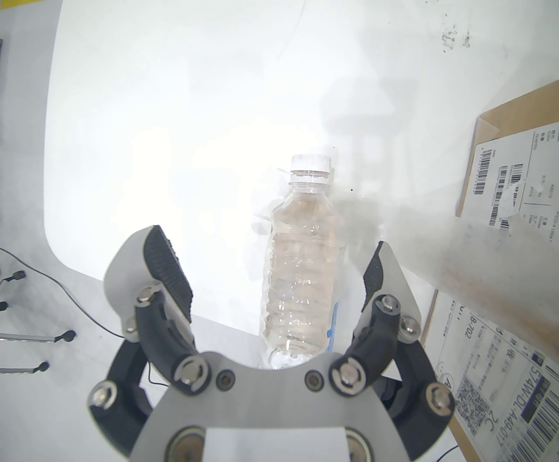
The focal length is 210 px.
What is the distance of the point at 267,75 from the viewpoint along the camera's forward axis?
0.179m

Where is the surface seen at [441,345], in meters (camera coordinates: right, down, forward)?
(0.144, 0.096, 0.168)

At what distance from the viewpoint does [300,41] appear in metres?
0.169

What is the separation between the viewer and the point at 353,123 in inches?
6.89

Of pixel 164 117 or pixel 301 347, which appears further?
pixel 164 117

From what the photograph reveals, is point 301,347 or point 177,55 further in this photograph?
point 177,55

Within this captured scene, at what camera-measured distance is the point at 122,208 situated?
0.232 metres

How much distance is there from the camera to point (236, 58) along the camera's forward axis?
7.08 inches

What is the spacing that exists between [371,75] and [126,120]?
239mm

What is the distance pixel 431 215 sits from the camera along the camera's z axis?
17.8 centimetres

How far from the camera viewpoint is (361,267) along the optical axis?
198mm

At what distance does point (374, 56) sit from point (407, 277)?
194 mm

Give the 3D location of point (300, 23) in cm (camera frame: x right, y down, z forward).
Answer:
(2.4, -17.7, 16.6)

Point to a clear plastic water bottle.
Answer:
(306,218)

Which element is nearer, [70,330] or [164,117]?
[164,117]

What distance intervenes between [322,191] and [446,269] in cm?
13.1

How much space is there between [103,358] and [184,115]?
5.067 feet

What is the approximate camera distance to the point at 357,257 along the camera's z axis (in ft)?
0.645
